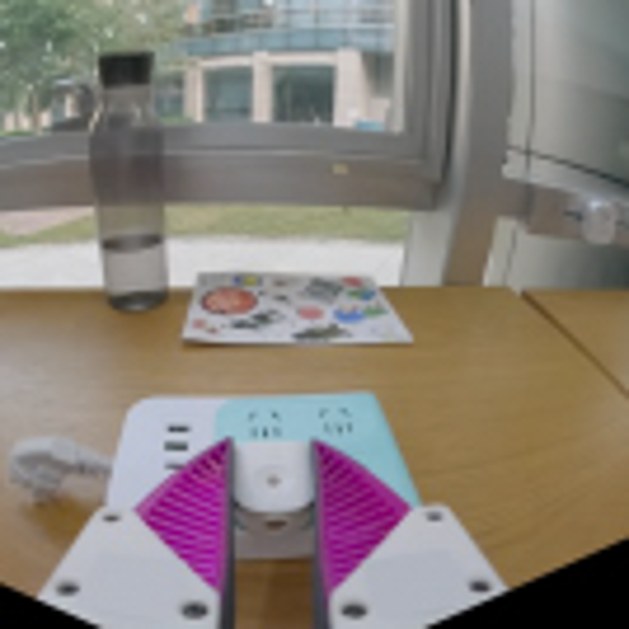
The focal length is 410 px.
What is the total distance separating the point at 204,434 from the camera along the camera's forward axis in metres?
0.219

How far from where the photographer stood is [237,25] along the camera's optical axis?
1.355ft

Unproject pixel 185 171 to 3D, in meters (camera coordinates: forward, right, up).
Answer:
(0.444, -0.149, 0.168)

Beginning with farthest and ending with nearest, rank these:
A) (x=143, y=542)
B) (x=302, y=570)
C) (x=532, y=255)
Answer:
(x=532, y=255) > (x=302, y=570) > (x=143, y=542)

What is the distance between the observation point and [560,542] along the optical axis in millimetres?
183

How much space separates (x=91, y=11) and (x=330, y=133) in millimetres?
365

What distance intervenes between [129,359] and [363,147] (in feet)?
1.202

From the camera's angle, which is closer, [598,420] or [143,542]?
[143,542]

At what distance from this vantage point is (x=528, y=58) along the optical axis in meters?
1.214

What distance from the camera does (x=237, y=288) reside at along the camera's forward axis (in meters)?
0.445

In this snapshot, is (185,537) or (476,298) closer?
(185,537)

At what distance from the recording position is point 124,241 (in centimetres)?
35.7

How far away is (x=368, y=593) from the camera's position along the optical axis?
71 mm

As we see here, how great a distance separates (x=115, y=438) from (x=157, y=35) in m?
0.469

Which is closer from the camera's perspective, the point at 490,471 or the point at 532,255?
the point at 490,471

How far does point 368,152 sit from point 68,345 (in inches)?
15.96

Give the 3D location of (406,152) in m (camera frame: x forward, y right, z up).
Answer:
(0.487, 0.121, 0.203)

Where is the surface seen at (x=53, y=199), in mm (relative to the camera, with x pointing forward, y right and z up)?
(419, -319, 140)

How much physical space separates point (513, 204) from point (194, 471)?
0.574m

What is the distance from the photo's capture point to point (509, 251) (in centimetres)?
151.2

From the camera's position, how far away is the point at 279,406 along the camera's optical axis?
0.247 metres

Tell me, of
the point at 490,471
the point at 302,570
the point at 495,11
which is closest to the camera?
the point at 302,570

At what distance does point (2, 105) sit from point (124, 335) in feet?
1.328
